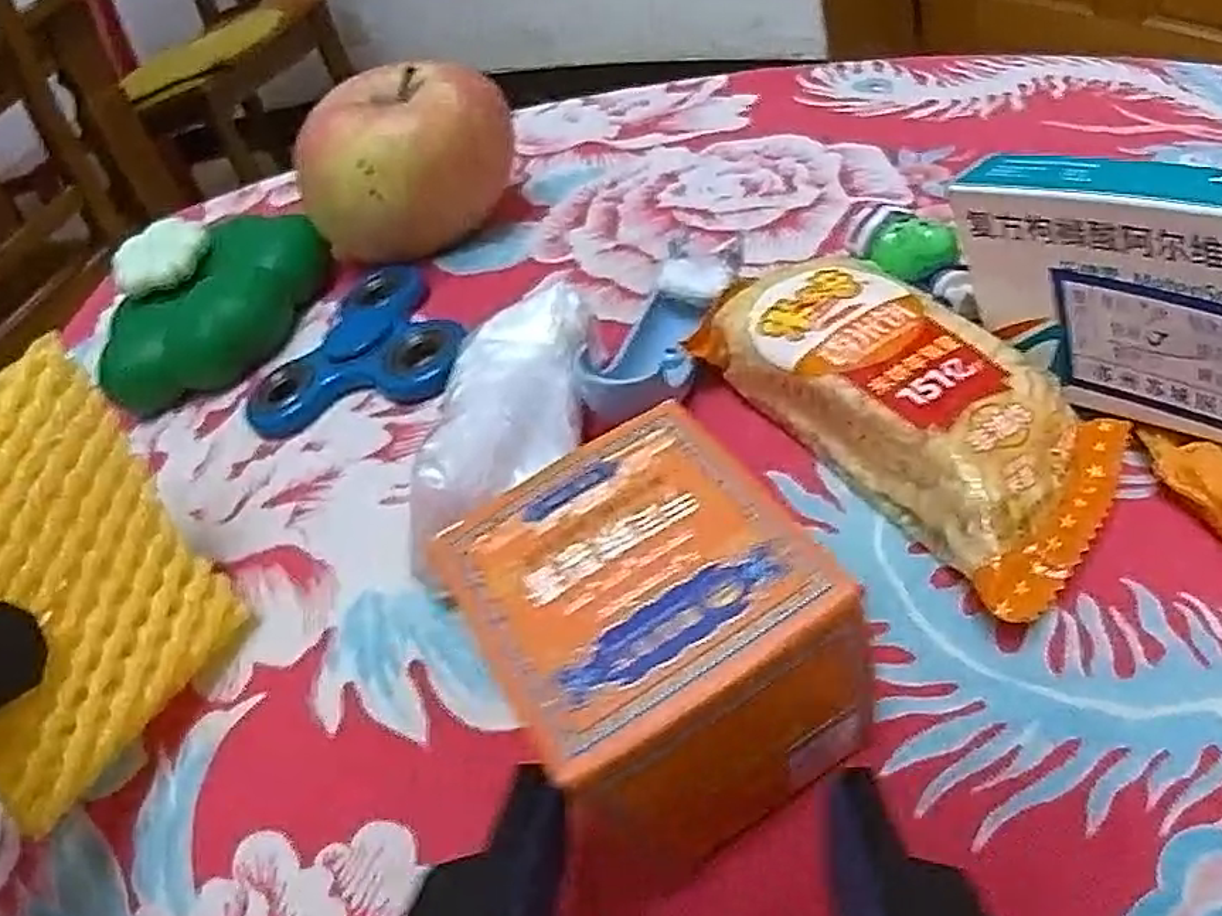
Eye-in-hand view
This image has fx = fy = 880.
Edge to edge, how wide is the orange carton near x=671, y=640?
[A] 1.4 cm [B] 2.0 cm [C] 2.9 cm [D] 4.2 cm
D
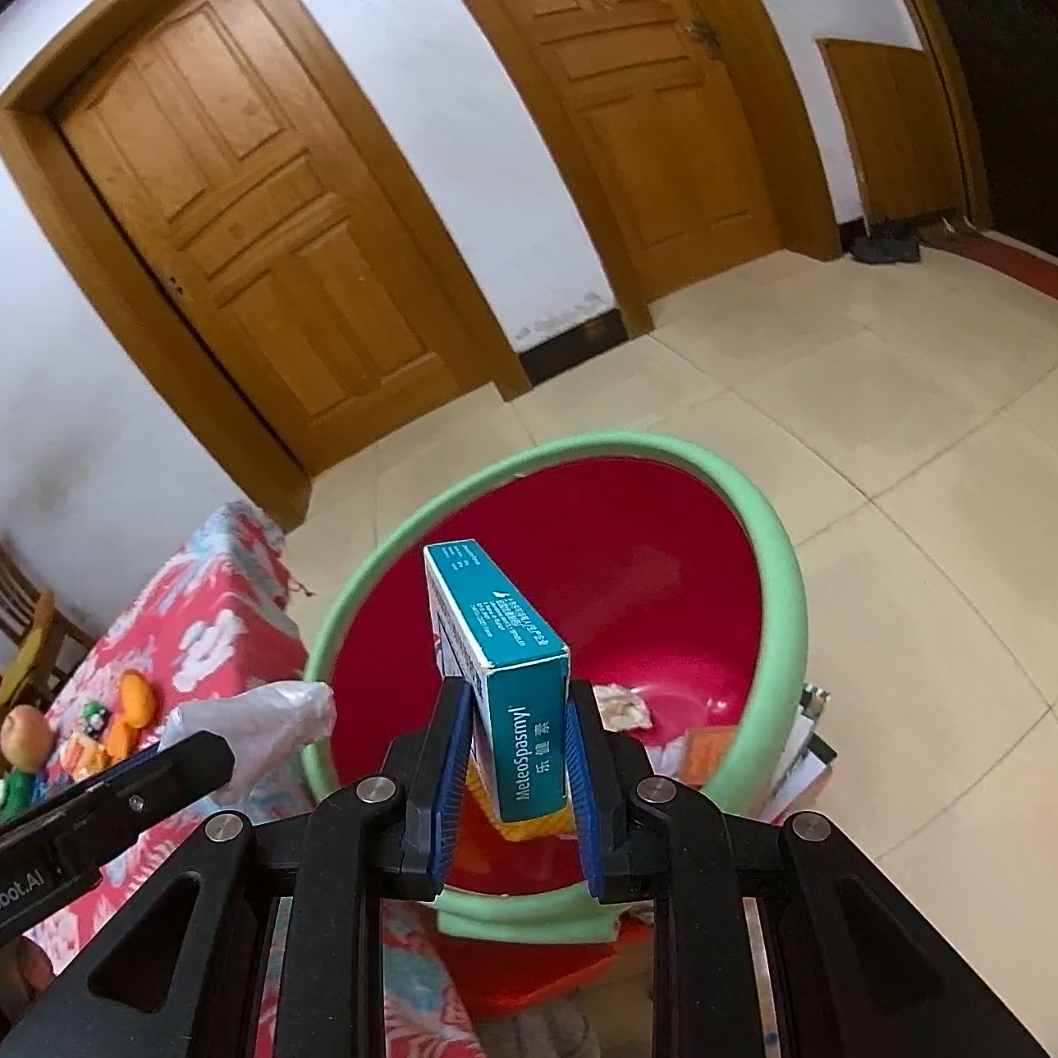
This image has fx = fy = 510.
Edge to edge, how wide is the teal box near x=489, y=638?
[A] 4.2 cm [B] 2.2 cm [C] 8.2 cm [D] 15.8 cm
B
